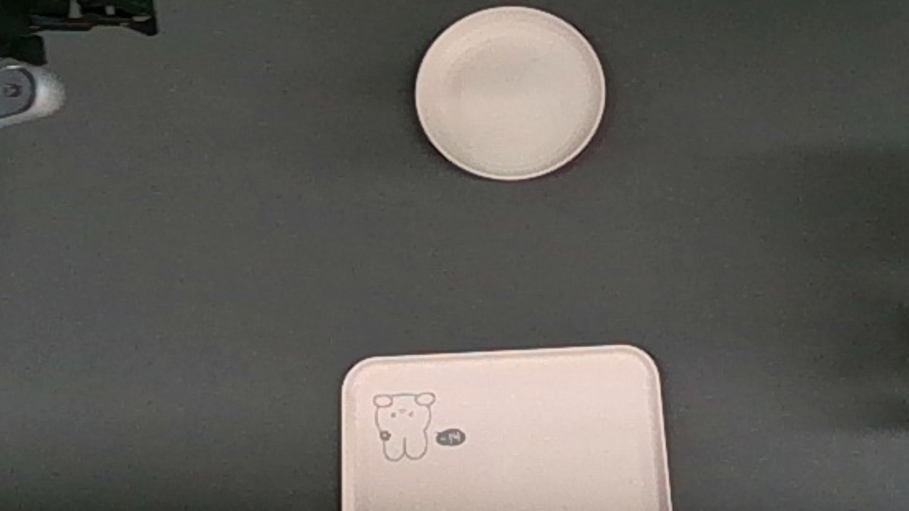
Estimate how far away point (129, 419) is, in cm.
103.8
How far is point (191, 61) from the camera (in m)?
1.172
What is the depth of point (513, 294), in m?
1.070
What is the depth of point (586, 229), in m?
1.086
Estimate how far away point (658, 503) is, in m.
0.989
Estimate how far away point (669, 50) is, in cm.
115.1
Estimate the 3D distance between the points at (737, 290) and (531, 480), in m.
0.274
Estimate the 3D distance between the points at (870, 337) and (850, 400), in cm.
6.5
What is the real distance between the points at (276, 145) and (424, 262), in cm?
20.5
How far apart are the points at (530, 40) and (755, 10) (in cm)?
24.8
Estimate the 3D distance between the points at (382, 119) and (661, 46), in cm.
31.0
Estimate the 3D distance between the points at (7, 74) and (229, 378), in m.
0.429
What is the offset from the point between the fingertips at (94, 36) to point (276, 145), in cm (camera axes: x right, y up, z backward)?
6.1, -6.8, -37.7
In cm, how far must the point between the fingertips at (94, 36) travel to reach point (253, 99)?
40.1
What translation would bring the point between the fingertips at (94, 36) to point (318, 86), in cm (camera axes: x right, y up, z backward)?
10.1, -0.3, -40.4
